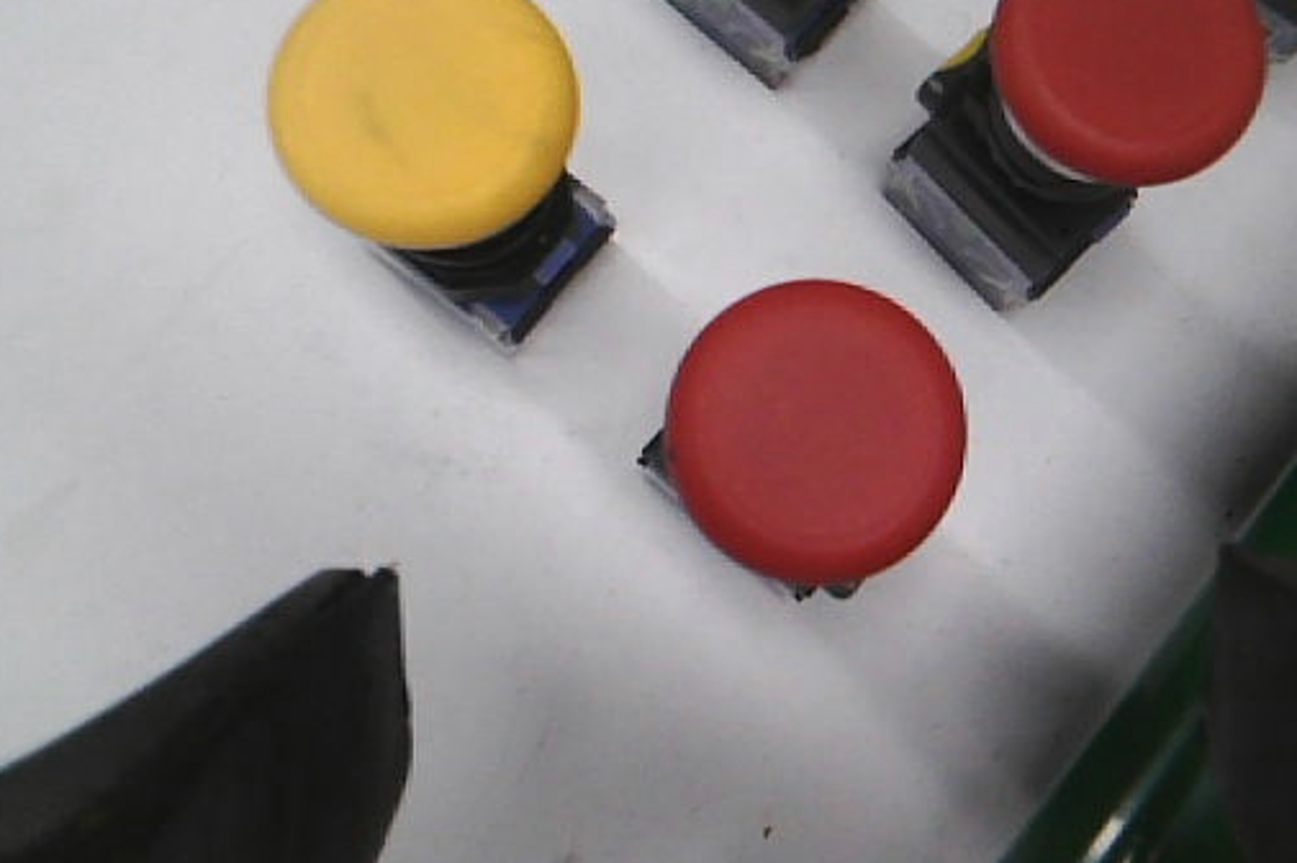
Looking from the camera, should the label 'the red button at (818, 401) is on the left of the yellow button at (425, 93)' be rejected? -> yes
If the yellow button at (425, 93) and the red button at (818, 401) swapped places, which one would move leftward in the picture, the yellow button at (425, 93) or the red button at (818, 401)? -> the red button
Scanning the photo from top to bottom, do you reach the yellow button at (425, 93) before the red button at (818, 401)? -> yes
